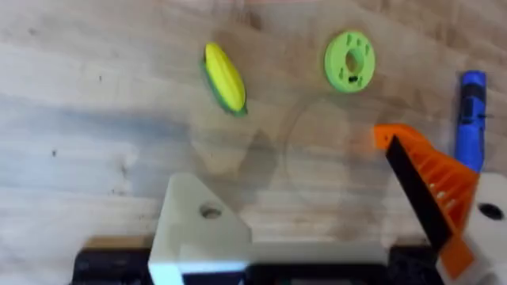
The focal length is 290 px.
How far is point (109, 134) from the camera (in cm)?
32.6
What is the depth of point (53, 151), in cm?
30.4
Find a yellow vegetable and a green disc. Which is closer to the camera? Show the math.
Yellow vegetable: pixel (223, 76), depth: about 34.9 cm
Green disc: pixel (348, 60), depth: about 45.6 cm
Comparison: 34.9 < 45.6
Closer to the camera: yellow vegetable
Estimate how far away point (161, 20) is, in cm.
34.4
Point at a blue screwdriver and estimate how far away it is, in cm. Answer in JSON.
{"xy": [471, 119], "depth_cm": 56.2}
